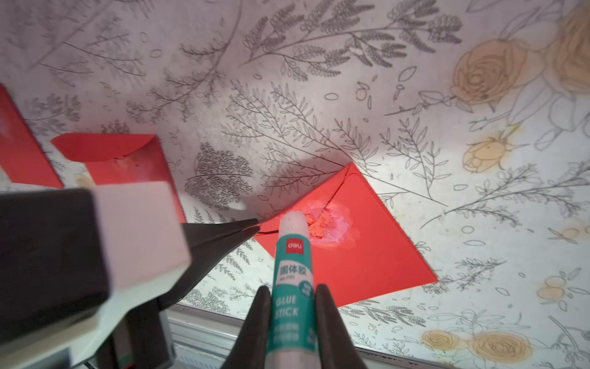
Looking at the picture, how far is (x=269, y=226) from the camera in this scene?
18.3 cm

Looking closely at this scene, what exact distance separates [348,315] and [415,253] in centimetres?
11.2

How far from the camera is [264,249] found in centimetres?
20.1

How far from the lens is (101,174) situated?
182 millimetres

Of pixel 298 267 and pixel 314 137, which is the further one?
pixel 314 137

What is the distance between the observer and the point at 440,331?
21.6 centimetres

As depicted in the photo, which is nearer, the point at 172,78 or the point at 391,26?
the point at 391,26

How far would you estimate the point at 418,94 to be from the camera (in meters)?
0.114

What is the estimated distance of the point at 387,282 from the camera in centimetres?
19.2

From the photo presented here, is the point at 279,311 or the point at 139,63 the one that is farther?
the point at 139,63

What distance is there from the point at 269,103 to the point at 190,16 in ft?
0.196

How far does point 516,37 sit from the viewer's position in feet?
0.312

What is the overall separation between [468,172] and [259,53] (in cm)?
14.5

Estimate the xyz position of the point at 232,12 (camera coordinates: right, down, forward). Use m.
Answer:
(-0.031, -0.084, 0.110)

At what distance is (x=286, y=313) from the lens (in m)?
0.075

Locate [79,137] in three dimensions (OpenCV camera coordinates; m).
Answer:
(-0.174, -0.033, 0.169)

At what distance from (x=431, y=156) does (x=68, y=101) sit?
26.1cm
